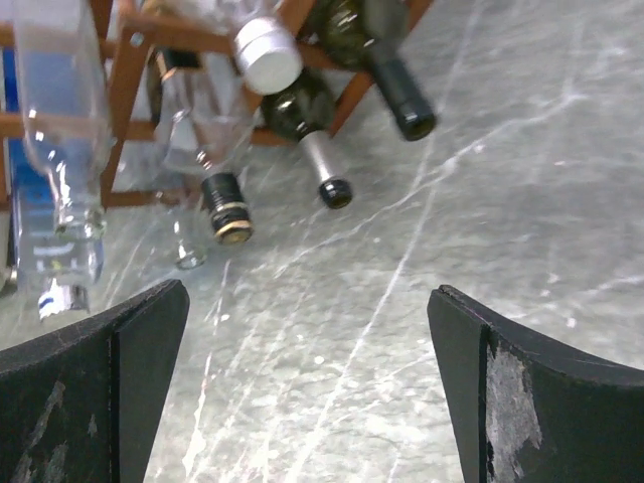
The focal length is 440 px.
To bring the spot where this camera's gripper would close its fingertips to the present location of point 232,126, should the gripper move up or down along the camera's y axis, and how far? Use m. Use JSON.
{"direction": "up", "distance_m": 0.107}

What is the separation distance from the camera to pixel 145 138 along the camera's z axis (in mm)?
384

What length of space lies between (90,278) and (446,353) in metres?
0.315

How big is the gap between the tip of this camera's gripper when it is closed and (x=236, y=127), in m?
0.227

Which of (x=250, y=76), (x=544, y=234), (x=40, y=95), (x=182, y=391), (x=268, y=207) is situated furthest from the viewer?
(x=268, y=207)

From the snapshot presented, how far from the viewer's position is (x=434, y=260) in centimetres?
42.1

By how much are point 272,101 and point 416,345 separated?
10.35 inches

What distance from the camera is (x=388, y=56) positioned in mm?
317

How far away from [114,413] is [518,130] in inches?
17.62

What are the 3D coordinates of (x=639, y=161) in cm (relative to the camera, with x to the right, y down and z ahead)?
(29.6, -7.4, 40.0)

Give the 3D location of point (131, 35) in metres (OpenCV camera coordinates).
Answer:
(-0.130, -0.140, 0.295)

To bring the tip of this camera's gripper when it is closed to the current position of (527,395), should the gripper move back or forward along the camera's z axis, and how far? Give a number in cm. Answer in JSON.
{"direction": "back", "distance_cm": 7.2}

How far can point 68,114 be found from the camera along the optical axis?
30.1 centimetres

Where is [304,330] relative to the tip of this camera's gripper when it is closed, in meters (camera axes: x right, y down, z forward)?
(-0.013, 0.070, 0.284)

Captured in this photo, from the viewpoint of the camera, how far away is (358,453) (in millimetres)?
385

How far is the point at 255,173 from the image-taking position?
0.508m

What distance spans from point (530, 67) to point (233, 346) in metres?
0.428

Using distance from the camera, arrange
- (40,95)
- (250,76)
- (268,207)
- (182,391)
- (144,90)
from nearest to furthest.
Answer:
1. (250,76)
2. (40,95)
3. (144,90)
4. (182,391)
5. (268,207)

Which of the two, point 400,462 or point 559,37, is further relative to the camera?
point 559,37

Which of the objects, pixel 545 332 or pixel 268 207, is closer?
pixel 545 332

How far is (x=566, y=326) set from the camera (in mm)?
373

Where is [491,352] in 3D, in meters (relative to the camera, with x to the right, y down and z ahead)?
(0.037, 0.024, 0.095)

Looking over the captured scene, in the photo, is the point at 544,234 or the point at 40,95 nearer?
the point at 40,95

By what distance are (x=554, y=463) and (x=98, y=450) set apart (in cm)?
8.9

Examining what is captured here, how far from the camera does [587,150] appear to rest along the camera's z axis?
41.6 centimetres

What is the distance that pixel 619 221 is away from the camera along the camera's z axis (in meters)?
0.388
